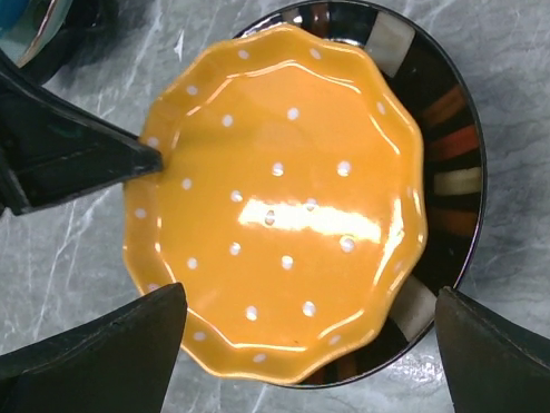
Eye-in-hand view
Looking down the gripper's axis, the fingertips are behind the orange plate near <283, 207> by 9.5 centimeters.
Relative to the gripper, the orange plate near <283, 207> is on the left.
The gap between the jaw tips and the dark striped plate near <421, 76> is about 13.6 centimeters.
